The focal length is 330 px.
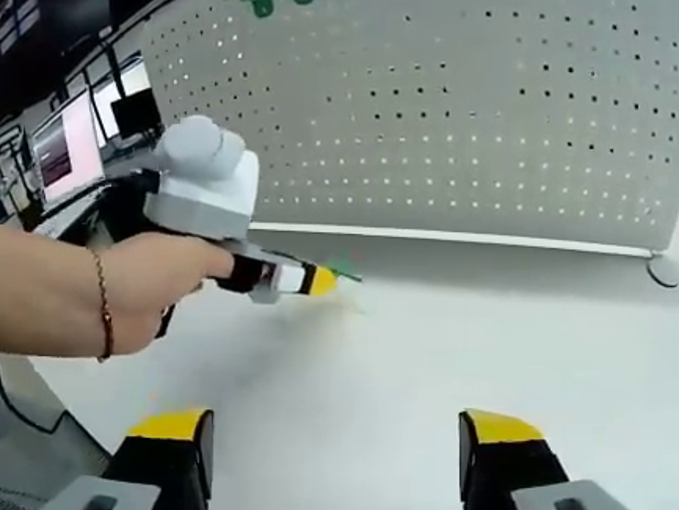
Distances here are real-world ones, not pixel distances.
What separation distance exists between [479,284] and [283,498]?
0.26m

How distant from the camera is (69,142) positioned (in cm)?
57.3

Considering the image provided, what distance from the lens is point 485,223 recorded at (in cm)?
35.7

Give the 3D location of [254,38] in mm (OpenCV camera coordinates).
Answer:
(-97, -252, 317)

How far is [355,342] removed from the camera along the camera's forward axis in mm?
290

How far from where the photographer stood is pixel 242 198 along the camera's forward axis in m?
0.21

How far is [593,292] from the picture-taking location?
0.27m

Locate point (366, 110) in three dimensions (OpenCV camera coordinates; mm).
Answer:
(29, -155, 332)

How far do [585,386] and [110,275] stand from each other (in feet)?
1.09

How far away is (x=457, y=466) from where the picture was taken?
0.18 m

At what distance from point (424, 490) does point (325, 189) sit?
34.8cm

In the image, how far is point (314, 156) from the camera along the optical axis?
0.39 metres

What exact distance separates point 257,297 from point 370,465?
15.1 centimetres

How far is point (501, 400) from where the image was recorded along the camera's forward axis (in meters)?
0.21

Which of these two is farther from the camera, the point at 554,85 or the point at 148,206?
the point at 554,85

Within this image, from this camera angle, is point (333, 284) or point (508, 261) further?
point (508, 261)
